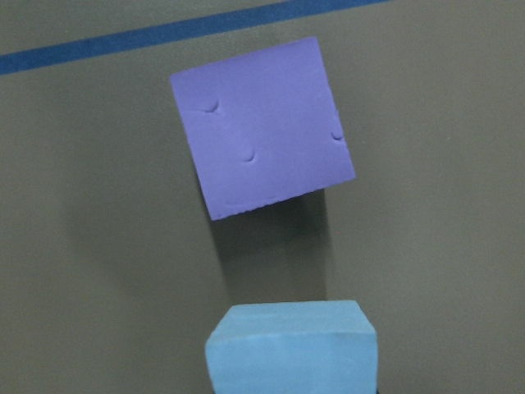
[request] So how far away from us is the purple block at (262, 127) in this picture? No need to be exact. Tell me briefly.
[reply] 148 mm, roughly.
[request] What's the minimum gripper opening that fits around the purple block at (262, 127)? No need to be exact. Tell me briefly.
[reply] Probably around 59 mm.
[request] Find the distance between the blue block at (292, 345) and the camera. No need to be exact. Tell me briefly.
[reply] Roughly 123 mm from the viewpoint.
